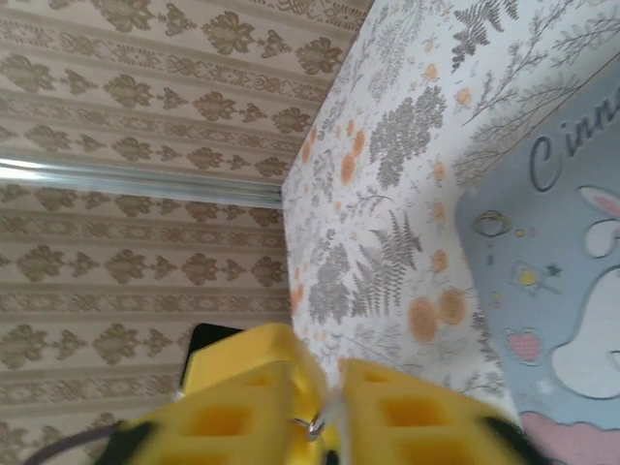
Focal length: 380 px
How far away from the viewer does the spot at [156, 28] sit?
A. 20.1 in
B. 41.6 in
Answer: A. 20.1 in
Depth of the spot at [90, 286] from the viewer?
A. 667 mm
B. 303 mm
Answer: A. 667 mm
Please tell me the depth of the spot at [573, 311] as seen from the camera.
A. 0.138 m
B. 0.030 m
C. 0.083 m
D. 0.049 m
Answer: A. 0.138 m
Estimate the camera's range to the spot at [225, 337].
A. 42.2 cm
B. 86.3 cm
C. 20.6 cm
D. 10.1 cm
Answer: C. 20.6 cm
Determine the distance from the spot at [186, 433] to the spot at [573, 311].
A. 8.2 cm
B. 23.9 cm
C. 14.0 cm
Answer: C. 14.0 cm
